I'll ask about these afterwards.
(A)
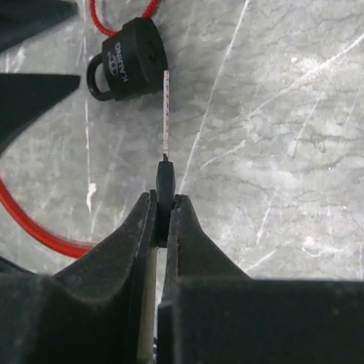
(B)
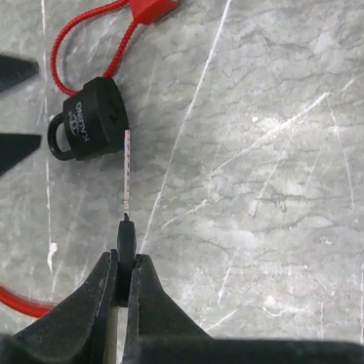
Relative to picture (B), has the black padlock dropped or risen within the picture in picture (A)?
risen

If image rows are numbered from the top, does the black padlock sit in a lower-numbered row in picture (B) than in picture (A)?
no

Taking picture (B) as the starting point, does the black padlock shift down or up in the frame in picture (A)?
up

